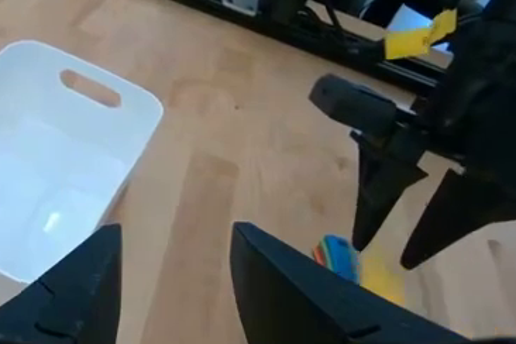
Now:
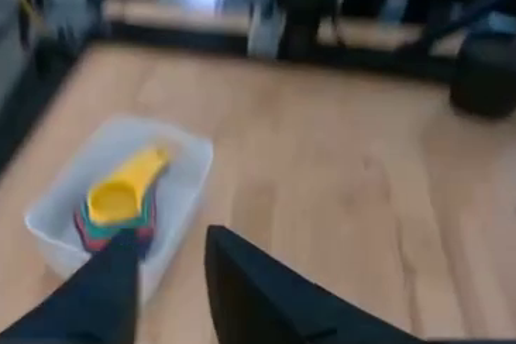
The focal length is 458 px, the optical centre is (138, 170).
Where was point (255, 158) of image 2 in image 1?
[217, 130]
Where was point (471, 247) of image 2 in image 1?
[447, 282]
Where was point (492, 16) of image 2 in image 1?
hidden
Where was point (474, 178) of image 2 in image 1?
hidden
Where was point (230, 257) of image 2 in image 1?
on the gripper
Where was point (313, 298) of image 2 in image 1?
on the gripper
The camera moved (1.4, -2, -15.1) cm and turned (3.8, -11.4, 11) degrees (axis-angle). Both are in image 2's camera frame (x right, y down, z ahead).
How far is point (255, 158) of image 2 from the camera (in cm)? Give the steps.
In image 1: (217, 130)
Lens distortion: small
Without the rotation = (217, 130) rotated by (-3.8, 11.4, -11) degrees = (307, 135)
Shift in x = 307 − 255 = 52 px
Pixels from centre = 307 − 138 = 169 px
Depth = (focal length × move right − pixels from centre × move ahead) ÷ shift = (458 × 1.4 − 169 × (-15.1)) ÷ 52 = (641.2 − (-2551.9)) ÷ 52 = 3193.1 ÷ 52 = 61.4 cm
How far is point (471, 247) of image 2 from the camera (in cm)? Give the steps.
In image 1: (447, 282)
Lens distortion: too large to triangulate
Depth by eye ≈ 49.9 cm
